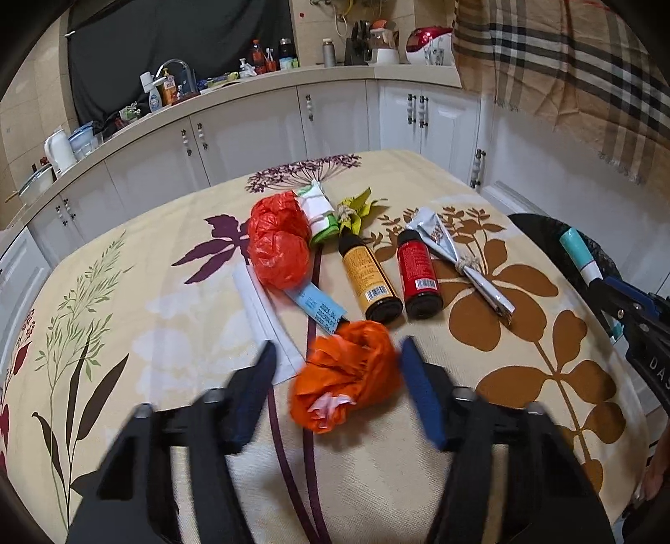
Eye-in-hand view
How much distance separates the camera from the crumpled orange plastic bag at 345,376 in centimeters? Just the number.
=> 10.6
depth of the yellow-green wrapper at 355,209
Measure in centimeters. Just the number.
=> 22.9
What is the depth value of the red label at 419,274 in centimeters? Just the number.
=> 15.3
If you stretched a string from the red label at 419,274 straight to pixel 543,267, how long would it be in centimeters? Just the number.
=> 13.5
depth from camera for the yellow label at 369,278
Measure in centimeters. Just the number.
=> 15.7
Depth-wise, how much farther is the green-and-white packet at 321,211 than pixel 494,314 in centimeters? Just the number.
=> 5.5
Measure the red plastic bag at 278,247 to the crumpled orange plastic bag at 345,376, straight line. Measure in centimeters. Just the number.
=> 9.9
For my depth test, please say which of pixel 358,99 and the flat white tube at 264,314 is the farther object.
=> pixel 358,99
